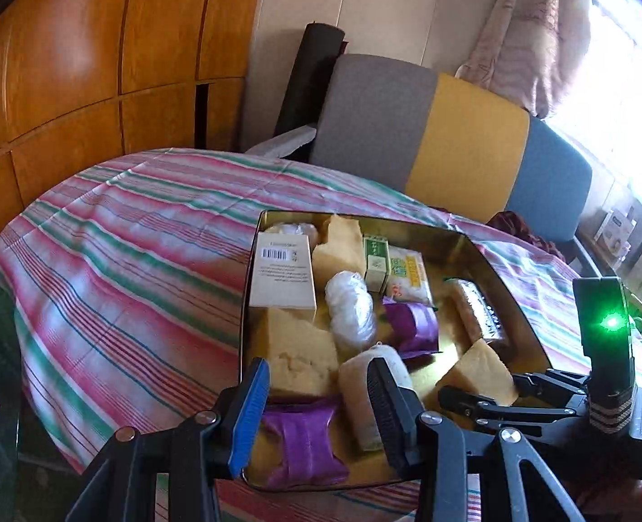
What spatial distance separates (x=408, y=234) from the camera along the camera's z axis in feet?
1.15

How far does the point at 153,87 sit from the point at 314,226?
86.7cm

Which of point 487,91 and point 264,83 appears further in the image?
point 264,83

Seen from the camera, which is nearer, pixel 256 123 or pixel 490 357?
pixel 490 357

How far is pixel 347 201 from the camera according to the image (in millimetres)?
470

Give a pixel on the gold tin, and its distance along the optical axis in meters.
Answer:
(484, 273), 0.310 meters

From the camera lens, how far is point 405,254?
330 millimetres

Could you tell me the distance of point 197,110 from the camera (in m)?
0.96

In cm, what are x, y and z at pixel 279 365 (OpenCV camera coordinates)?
(-2.7, 6.7, 16.8)

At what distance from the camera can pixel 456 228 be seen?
46.9cm

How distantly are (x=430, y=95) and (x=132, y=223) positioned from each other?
0.97 metres

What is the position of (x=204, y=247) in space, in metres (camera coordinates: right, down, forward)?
(-0.144, -0.019, 0.325)

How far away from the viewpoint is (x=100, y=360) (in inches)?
7.08

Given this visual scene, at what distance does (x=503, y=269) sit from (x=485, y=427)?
0.36m

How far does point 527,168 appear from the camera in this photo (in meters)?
0.78

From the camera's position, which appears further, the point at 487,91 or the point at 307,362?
the point at 487,91

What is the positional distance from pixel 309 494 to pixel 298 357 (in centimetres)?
9.9

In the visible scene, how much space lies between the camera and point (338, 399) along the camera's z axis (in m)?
0.18
